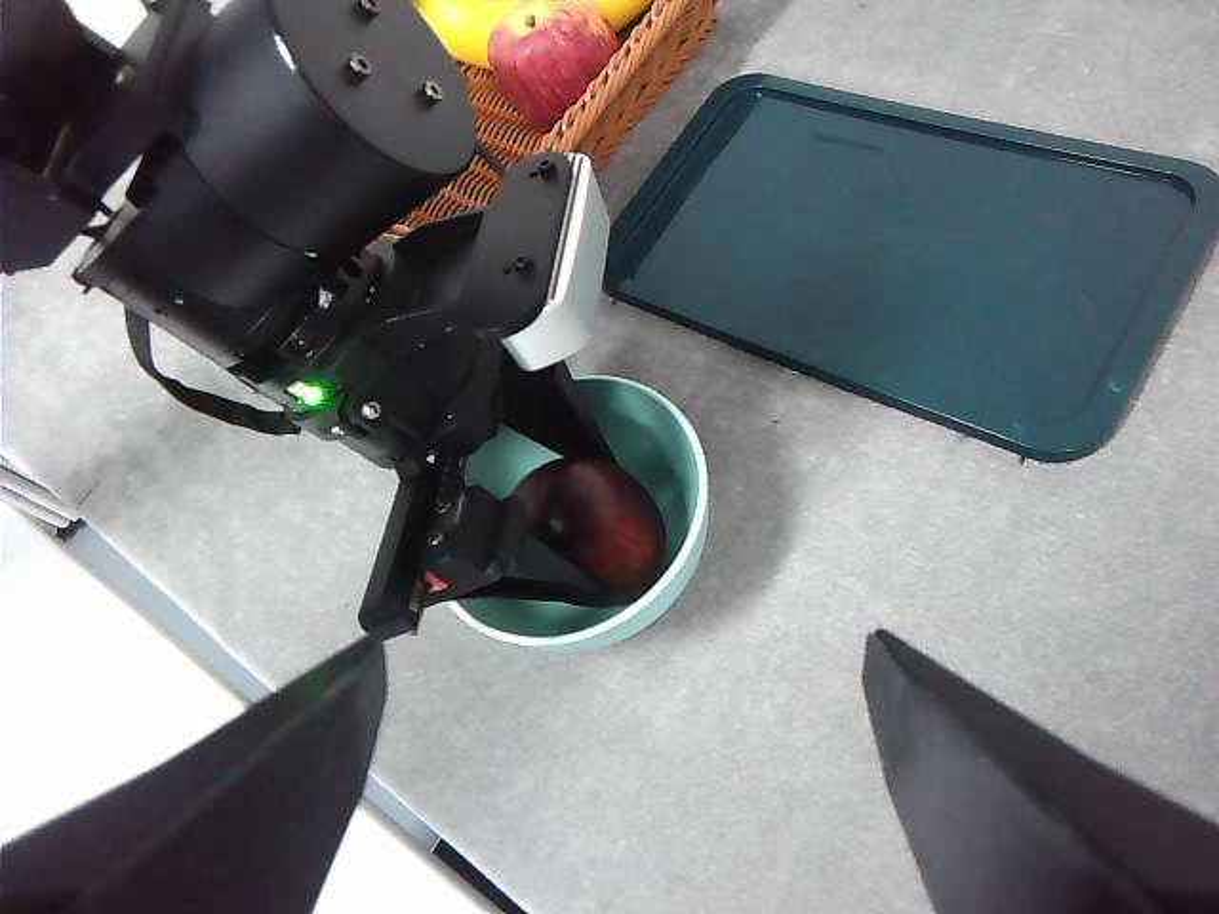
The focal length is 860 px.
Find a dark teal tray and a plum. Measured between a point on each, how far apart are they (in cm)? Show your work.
Dark teal tray: at (915, 250), depth ≈ 41.1 cm
Plum: at (606, 524), depth ≈ 32.8 cm
Difference in the image plane ≈ 19.2 cm
Depth difference = 41.1 - 32.8 = 8.3 cm
Distance = sqrt(difference in the image plane^2 + depth difference^2) = sqrt(19.2^2 + 8.3^2) = 20.9 cm
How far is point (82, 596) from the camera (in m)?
0.47
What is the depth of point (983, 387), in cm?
36.8
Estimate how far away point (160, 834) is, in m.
0.07
